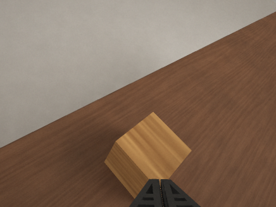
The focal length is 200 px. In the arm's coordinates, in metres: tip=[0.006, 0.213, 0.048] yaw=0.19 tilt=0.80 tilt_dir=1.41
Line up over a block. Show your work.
Block: at (146, 154)
Spot straight below the gripper: (133, 200)
Gap right in the picture ≈ -0.005 m (measured parallel to the ground, though from here the point appears right of the landing spot)
Gap up in the picture ≈ 0.021 m
Picture right, in the arm's axes = (cos(yaw), sin(yaw)) = (cos(0.19), sin(0.19)) = (0.982, 0.189)
Picture up, in the arm's axes = (-sin(yaw), cos(yaw)) = (-0.189, 0.982)
Move = gap right * picture right + gap up * picture up = -0.005 * (0.982, 0.189) + 0.021 * (-0.189, 0.982) = (-0.009, 0.020) m
Goal = tip + move = (0.006, 0.213) + (-0.009, 0.020) = (-0.003, 0.233) m
Length of the move = sqrt((-0.009)^2 + 0.020^2) = 0.022 m
Lined up before moving (within 0.02 m)? 0.022 >= 0.02, so no
